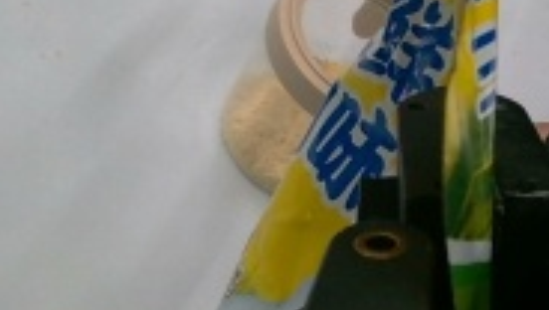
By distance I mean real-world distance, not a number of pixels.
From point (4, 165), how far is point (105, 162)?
3.9 centimetres

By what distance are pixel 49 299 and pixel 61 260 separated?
0.016 m

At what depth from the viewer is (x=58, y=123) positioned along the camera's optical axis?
30.7cm

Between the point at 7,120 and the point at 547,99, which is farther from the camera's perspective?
the point at 547,99

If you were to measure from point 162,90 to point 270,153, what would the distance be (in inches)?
2.44

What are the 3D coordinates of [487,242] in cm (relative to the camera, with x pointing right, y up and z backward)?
(2.6, -1.1, -7.8)

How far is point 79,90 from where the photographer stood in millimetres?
318

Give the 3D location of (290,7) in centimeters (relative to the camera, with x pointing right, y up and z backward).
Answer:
(0.7, 5.9, -25.8)

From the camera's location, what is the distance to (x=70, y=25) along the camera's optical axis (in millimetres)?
330

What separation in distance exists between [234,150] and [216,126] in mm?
17

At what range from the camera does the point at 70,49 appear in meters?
0.325

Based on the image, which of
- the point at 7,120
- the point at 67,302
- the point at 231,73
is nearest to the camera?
the point at 67,302

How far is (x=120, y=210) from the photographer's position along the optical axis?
0.981 feet

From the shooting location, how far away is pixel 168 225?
0.992 ft

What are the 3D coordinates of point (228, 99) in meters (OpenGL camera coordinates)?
(-0.022, 0.028, -0.340)

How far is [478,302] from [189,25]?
296 mm

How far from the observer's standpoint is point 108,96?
0.320 metres

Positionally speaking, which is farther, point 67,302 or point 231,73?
point 231,73

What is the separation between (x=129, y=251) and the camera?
0.293 metres

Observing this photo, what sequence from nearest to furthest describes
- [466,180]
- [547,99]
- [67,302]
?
[466,180], [67,302], [547,99]

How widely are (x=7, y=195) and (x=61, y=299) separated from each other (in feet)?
0.161

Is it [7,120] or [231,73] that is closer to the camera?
[7,120]

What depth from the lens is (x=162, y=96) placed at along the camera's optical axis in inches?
12.95
